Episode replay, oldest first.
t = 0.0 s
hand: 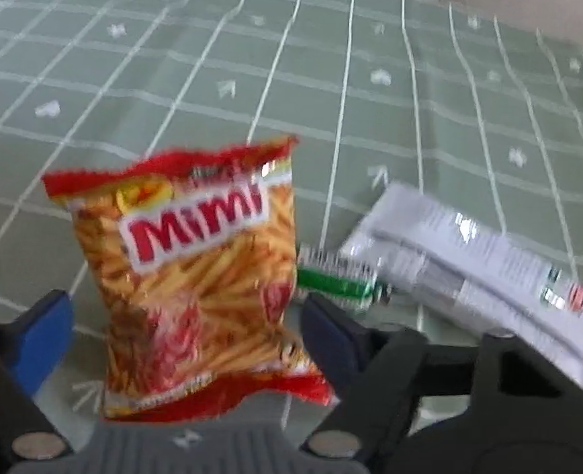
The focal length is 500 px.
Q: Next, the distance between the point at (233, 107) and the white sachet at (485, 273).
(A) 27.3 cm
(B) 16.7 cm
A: (B) 16.7 cm
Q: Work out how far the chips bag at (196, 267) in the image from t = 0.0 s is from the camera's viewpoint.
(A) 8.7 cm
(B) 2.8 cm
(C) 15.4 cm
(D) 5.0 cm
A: (C) 15.4 cm
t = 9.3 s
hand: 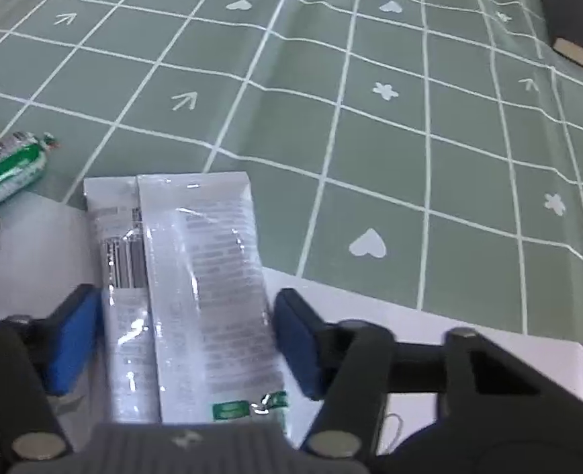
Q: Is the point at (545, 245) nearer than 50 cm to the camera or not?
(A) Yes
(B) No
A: (A) Yes
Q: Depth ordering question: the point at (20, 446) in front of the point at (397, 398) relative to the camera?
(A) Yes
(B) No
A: (A) Yes
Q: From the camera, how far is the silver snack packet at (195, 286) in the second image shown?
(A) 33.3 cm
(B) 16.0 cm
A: (B) 16.0 cm
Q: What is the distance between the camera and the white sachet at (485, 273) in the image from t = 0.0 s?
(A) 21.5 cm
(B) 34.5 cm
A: (A) 21.5 cm
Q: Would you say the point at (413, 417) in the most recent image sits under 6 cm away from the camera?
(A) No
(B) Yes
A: (A) No
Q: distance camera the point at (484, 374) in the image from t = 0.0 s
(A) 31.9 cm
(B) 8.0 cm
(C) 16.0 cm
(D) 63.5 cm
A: (B) 8.0 cm
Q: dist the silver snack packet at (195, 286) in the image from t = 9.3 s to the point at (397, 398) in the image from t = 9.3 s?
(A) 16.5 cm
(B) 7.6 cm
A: (B) 7.6 cm
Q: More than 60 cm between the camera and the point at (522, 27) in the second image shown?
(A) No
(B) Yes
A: (A) No
